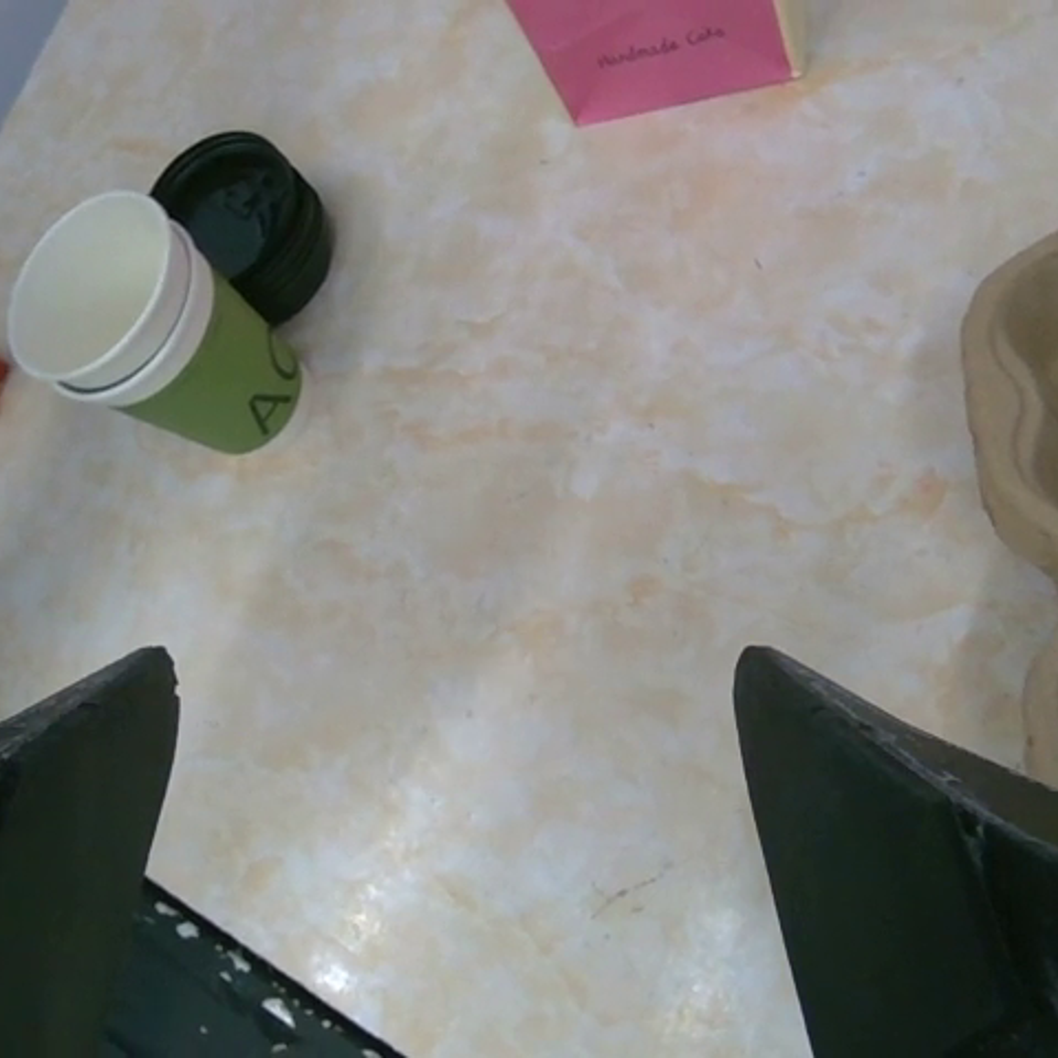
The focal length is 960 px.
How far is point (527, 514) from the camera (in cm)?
42.6
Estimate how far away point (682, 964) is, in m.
0.346
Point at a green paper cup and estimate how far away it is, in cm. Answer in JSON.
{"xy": [133, 329], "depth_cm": 37.7}
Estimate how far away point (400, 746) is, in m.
0.419
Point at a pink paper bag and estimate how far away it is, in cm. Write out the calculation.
Pixel: (640, 56)
Edges: (543, 62), (801, 62)
Span in the image = 801 − 543 = 258 px
Actual span ≈ 11.6 cm
Distance = focal length × actual span / span in the image = 960 × 11.6 / 258 = 43.2 cm
